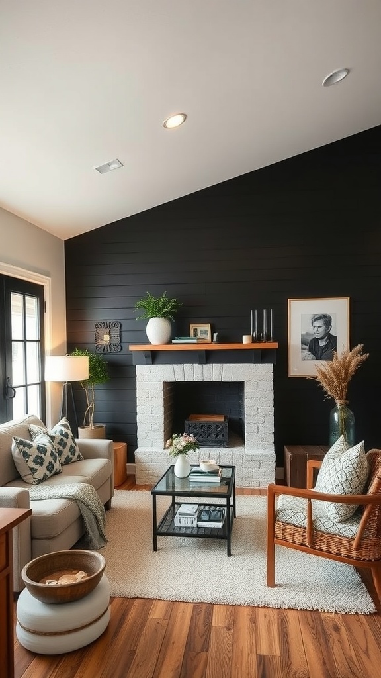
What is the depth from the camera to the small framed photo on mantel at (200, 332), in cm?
475.4
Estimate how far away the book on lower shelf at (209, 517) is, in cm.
307.4
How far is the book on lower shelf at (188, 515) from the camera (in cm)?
304.9
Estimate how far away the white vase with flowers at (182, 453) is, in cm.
325.4
